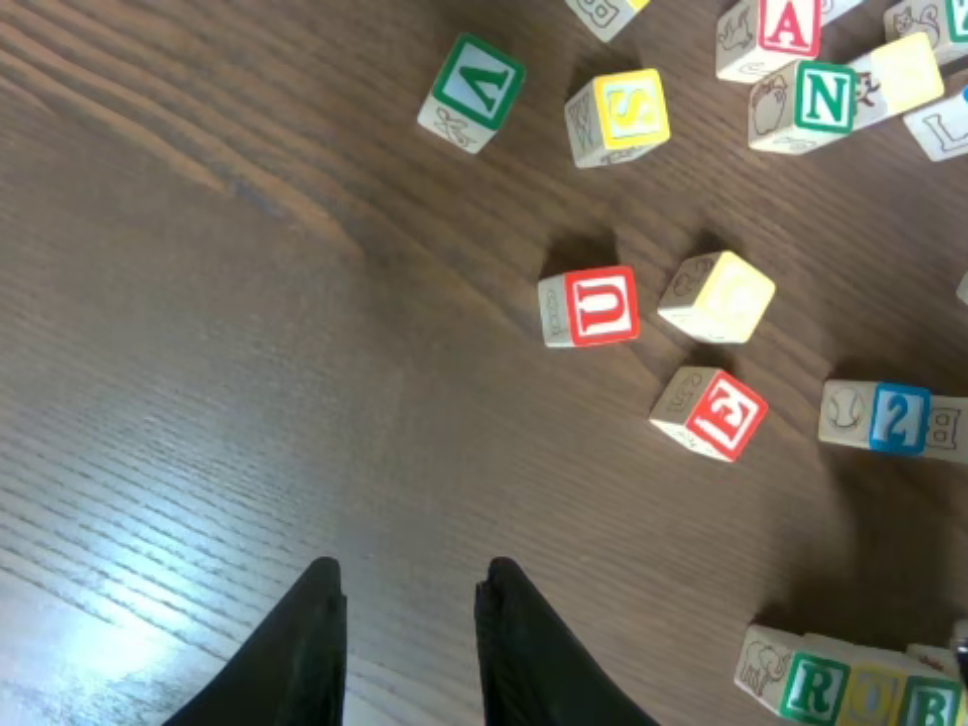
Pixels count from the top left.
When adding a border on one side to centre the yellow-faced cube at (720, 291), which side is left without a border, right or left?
left
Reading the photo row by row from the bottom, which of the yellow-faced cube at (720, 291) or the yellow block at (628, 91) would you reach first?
the yellow-faced cube
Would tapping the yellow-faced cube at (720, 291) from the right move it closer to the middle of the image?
yes
